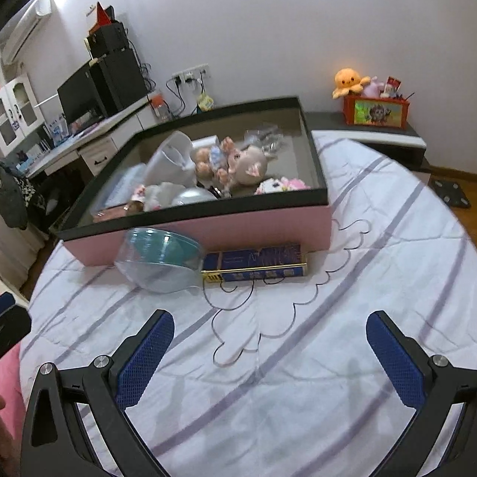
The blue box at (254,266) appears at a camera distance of 0.165 metres.
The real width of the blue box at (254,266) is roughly 0.023 metres.
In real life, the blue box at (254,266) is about 0.076 metres long.
